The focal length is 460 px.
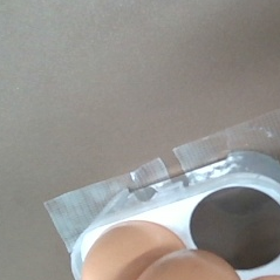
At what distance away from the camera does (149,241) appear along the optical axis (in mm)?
189

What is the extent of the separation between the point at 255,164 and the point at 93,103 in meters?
0.08

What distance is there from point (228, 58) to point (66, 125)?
0.08m

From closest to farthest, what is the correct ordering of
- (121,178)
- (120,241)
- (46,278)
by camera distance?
(120,241) → (121,178) → (46,278)

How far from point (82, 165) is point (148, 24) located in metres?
0.08

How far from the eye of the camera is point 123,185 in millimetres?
228

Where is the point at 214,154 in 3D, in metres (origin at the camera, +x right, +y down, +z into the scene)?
(0.035, 0.007, 0.210)

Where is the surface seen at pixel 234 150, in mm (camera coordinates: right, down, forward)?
(44, 5, 208)

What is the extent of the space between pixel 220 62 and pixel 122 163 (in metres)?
0.07

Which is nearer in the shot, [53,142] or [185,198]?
[185,198]

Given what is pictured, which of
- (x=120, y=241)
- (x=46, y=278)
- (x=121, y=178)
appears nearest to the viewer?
(x=120, y=241)

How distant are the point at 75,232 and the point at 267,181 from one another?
112 millimetres

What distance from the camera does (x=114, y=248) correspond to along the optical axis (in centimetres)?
18.7

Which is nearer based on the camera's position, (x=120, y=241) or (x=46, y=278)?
(x=120, y=241)

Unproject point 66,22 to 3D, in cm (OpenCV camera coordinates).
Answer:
(-3.1, -5.1, 21.0)

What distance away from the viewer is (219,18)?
191mm

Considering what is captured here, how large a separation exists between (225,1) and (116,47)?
52mm

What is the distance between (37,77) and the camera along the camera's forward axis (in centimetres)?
22.2

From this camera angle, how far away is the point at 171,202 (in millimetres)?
193

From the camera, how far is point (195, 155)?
213 mm

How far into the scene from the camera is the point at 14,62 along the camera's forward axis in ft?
0.73

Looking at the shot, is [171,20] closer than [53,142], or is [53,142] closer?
[171,20]

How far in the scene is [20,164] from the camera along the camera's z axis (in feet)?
0.78
